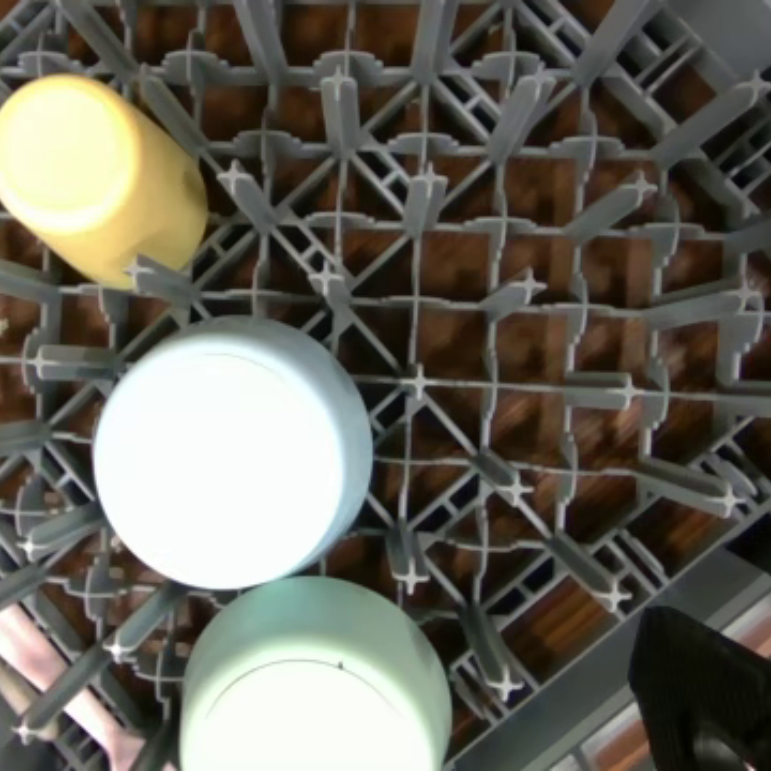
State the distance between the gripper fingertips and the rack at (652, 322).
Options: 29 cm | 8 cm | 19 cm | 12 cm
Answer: 29 cm
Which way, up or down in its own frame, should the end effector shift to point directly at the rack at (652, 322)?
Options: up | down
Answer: down
